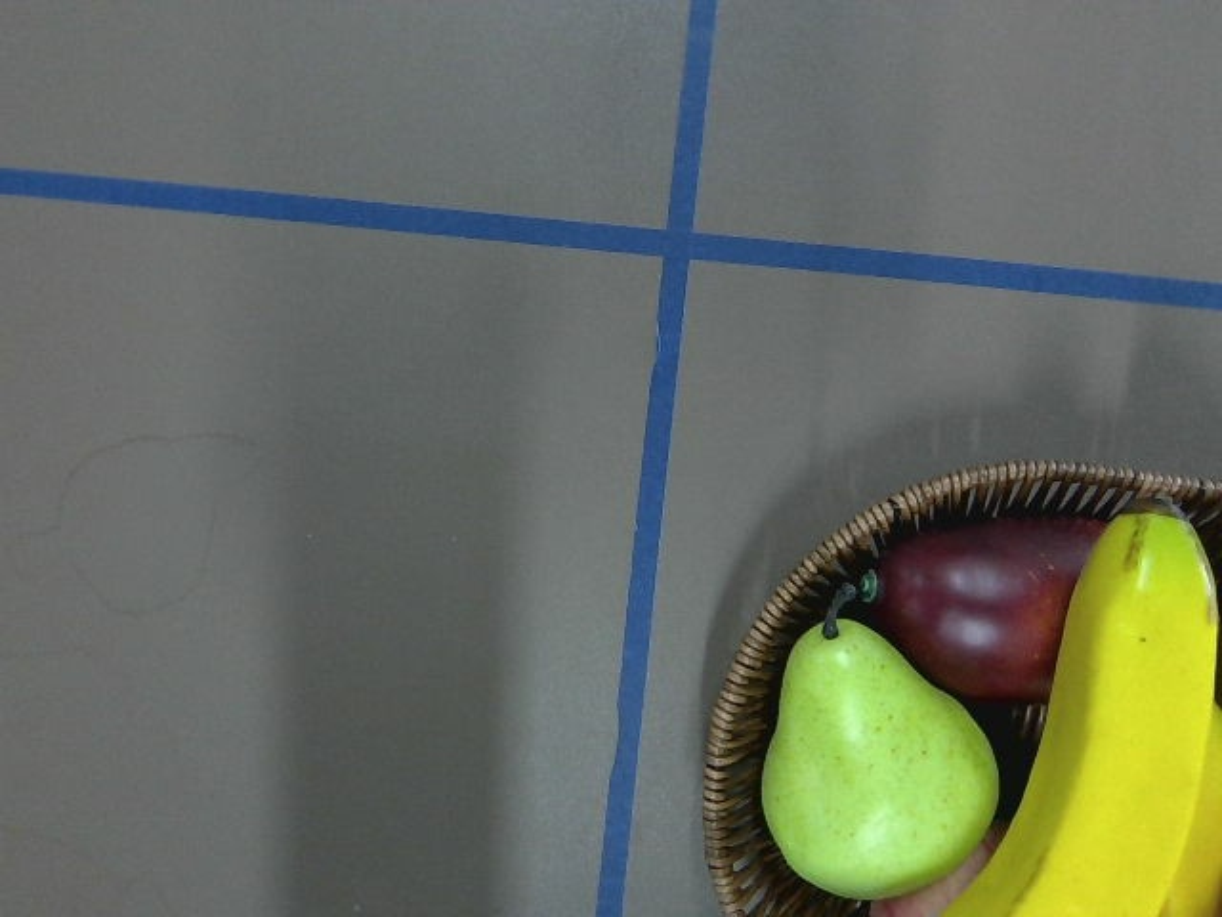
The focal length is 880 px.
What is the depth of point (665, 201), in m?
0.34
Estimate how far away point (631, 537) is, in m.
0.34
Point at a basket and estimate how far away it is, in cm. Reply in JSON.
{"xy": [753, 879], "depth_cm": 31.8}
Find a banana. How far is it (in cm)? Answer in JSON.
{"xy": [1096, 835], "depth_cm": 23.6}
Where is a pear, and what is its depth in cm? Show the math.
Pixel: (881, 768)
Opposite edges: (787, 861), (934, 688)
Span in the image = sqrt((934 - 787)^2 + (861 - 688)^2) = 227 px
Real span: about 7.3 cm
Distance from the camera = focal length * real span / span in the image = 880 * 7.3 / 227 = 28.3 cm
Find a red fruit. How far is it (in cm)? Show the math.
Pixel: (974, 597)
Opposite edges: (988, 520), (988, 698)
Span in the image = 698 - 520 = 178 px
Real span: about 5.8 cm
Distance from the camera = focal length * real span / span in the image = 880 * 5.8 / 178 = 28.7 cm
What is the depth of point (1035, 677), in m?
0.28
